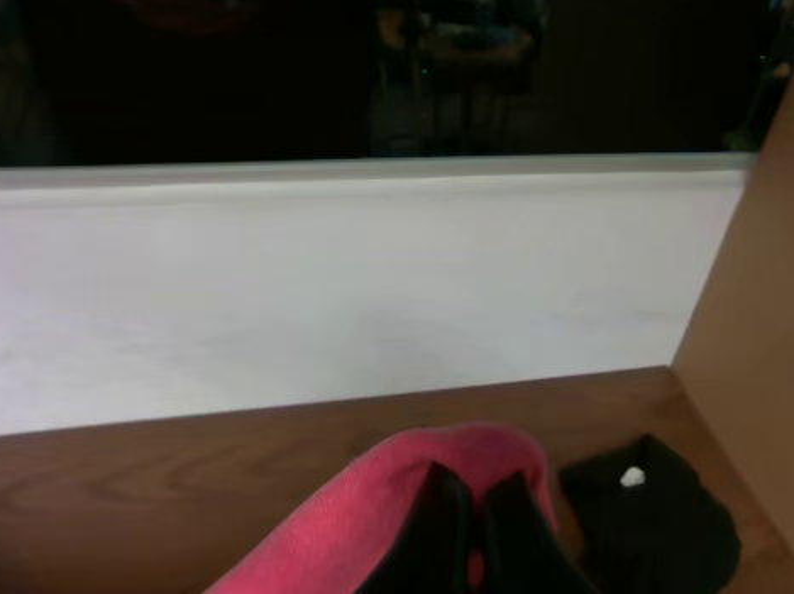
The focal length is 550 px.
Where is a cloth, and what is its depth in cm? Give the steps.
Position in the image: (657, 527)
Opposite edges: (584, 552), (716, 500)
Apparent size = √((716 - 584)² + (552 - 500)²) = 142 px
Real size ≈ 17.9 cm
Depth = focal length × real size / apparent size = 550 × 17.9 / 142 = 69.3 cm
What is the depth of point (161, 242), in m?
0.64
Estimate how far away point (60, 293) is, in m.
0.66
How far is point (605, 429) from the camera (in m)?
0.85
